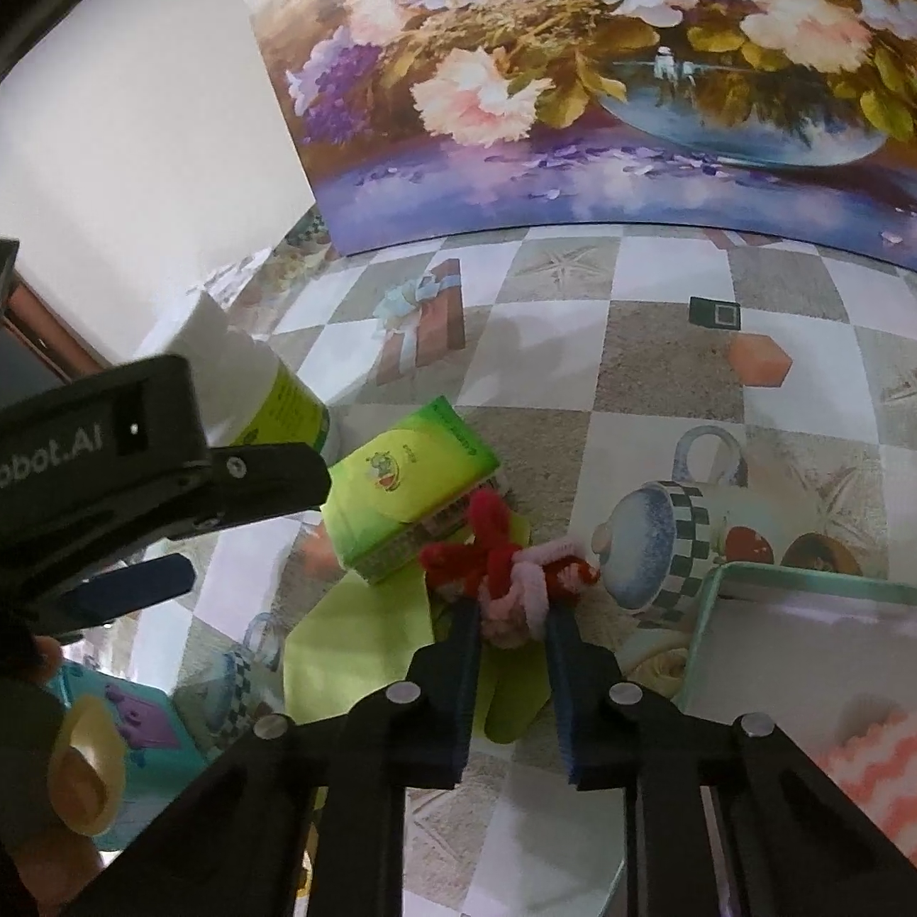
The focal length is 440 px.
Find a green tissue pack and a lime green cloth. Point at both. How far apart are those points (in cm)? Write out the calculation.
Green tissue pack: pixel (408, 506), depth ≈ 14.0 cm
Lime green cloth: pixel (359, 634), depth ≈ 14.9 cm
Gap across the image ≈ 5.3 cm
Depth gap = 14.9 - 14.0 = 0.9 cm
Distance = √(gap across the image² + depth gap²) = √(5.3² + 0.9²) = 5.4 cm
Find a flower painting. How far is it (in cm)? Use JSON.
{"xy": [642, 137], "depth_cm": 17.6}
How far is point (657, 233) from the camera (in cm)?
21.3
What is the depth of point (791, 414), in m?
0.144
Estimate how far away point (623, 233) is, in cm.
22.0
